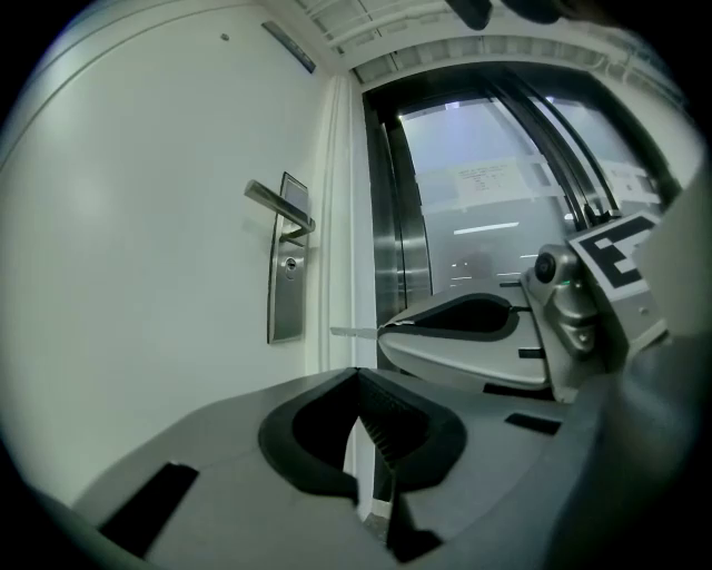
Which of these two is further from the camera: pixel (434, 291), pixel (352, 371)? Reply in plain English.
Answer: Probably pixel (434, 291).
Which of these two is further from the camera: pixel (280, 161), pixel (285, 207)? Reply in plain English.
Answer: Probably pixel (280, 161).
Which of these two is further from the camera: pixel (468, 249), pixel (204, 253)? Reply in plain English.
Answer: Probably pixel (468, 249).
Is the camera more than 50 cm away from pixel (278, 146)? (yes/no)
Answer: no
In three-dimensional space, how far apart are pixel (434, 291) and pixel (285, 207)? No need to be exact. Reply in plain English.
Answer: Roughly 58 cm in a straight line.
